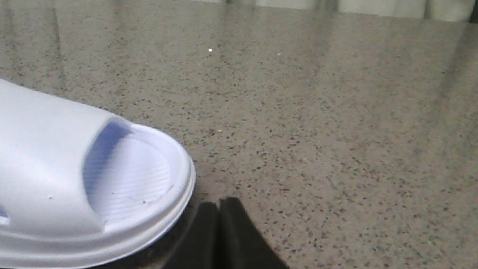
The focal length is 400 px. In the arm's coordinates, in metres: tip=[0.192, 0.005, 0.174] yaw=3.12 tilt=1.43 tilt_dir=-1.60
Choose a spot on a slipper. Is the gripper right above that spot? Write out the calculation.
Slipper: pixel (54, 180)
Where the gripper would land: below the picture
Offset right in the picture ~ -0.065 m
Offset up in the picture ~ 0.042 m
Picture right, in the arm's axes = (cos(yaw), sin(yaw)) = (cos(3.12), sin(3.12)) = (-1.000, 0.022)
Picture up, in the arm's axes = (-sin(yaw), cos(yaw)) = (-0.022, -1.000)
Move = offset right * picture right + offset up * picture up = -0.065 * (-1.000, 0.022) + 0.042 * (-0.022, -1.000) = (0.064, -0.043) m
Goal = tip + move = (0.192, 0.005) + (0.064, -0.043) = (0.256, -0.038) m
Distance to move = sqrt(0.064**2 + (-0.043)**2) = 0.077 m
Lined up (within 0.02 m)? 0.077 >= 0.02, so no
